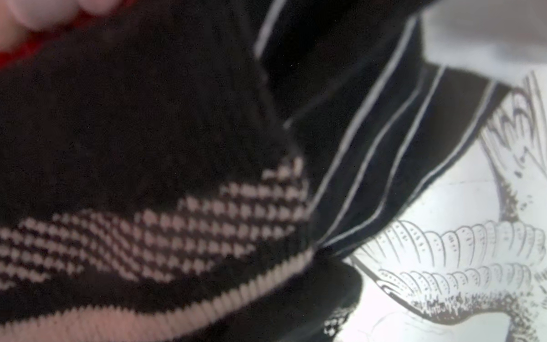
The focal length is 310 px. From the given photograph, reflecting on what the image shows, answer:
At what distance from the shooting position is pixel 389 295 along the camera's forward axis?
0.447 ft

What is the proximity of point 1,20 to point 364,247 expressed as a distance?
12.9 centimetres

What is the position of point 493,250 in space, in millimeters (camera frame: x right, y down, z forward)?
(77, 27, 136)

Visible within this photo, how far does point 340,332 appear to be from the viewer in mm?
138

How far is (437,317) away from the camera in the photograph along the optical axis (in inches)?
5.52

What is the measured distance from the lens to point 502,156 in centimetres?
12.9

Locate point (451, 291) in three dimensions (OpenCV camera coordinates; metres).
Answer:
(0.064, 0.043, 0.138)

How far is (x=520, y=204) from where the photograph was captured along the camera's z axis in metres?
0.13

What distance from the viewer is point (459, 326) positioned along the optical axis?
5.58 inches

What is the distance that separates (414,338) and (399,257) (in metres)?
0.03

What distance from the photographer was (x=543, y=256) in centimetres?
13.9

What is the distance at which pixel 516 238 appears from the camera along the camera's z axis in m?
0.14

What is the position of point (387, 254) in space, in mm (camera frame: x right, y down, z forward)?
(41, 30, 133)

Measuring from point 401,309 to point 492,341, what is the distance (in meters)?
0.04

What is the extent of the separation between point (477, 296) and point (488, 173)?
4.5 centimetres

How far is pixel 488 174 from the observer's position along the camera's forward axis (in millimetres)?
130
